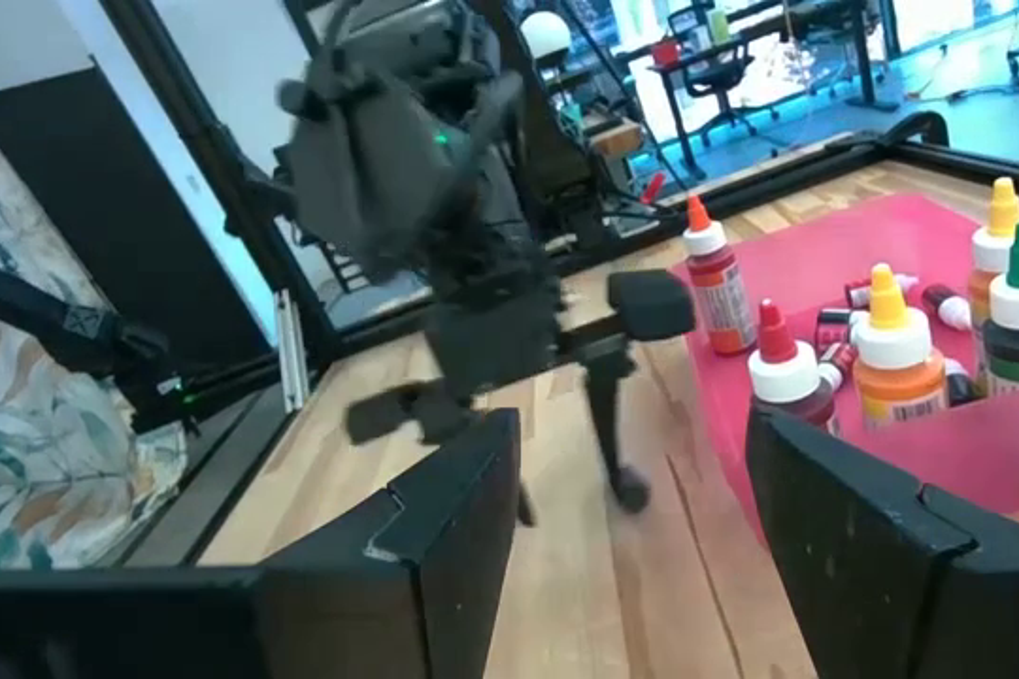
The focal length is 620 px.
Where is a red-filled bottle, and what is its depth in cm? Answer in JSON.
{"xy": [727, 317], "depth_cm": 44.0}
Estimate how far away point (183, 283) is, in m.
3.52
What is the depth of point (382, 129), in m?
0.23
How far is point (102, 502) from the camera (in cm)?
266.2
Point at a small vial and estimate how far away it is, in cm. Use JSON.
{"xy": [944, 302], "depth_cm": 38.9}
